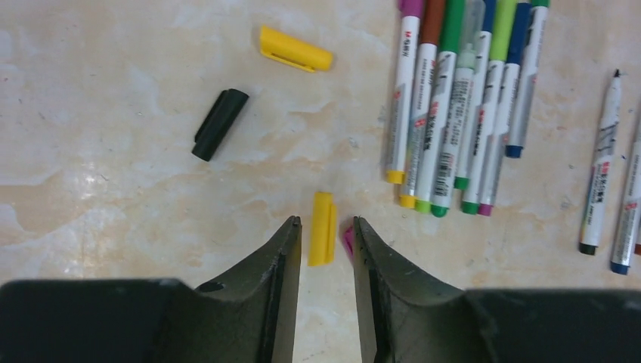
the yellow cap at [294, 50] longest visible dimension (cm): 4
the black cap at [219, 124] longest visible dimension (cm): 4
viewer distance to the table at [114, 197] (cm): 17
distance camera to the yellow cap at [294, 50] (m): 0.18
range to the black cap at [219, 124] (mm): 171
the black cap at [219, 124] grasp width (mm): 13
